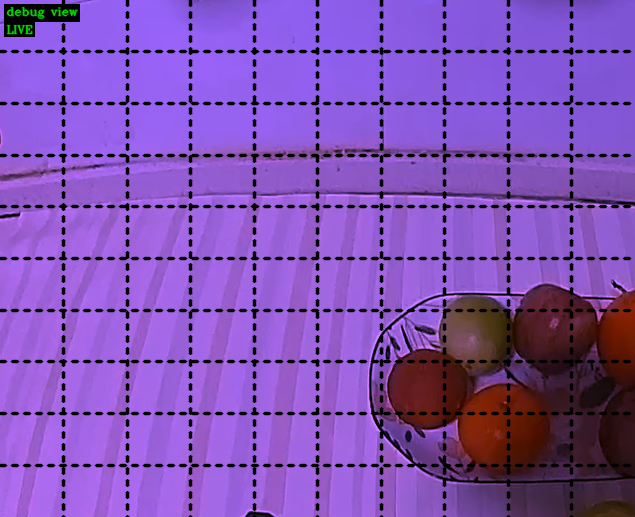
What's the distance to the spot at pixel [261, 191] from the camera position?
60.1 centimetres or so.

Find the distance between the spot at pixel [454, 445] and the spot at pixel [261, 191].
~31.7 centimetres

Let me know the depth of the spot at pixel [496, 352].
The depth is 40.7 centimetres.

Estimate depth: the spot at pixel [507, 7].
The spot at pixel [507, 7] sits about 42.7 centimetres away.

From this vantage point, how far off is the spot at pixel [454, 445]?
40.5 centimetres from the camera.

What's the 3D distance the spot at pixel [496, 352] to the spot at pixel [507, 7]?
I get 26.5 centimetres.

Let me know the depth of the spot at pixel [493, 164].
About 54.0 centimetres.

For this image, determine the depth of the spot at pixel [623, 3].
Close to 39.9 centimetres.

